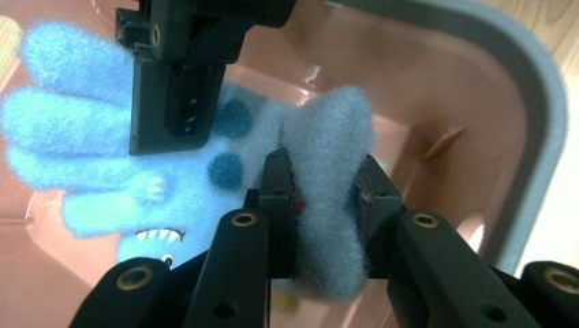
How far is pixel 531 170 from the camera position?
75 millimetres

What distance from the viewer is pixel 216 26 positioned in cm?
7.1

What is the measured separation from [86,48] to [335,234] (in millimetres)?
88

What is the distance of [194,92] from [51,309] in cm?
15.6

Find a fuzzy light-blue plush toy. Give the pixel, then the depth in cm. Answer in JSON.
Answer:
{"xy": [82, 129], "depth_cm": 9.3}

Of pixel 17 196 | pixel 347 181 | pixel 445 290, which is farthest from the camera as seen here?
pixel 17 196

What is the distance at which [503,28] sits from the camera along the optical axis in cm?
8.3

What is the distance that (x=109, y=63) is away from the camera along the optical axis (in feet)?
0.294

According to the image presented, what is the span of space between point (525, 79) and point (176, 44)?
0.311 ft

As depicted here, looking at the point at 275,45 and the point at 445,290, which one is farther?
the point at 275,45

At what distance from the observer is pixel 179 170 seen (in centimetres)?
10.8

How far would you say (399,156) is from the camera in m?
0.167

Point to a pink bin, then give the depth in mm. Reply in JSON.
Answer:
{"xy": [478, 82], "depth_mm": 102}

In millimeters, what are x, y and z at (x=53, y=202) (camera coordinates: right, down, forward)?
(-170, 28, 212)

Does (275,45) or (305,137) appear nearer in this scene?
(305,137)

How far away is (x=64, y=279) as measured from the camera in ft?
0.605

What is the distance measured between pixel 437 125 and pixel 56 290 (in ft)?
0.754

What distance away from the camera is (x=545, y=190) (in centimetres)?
7.3

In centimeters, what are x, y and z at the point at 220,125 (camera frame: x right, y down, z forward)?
(-2.4, -1.4, 10.4)
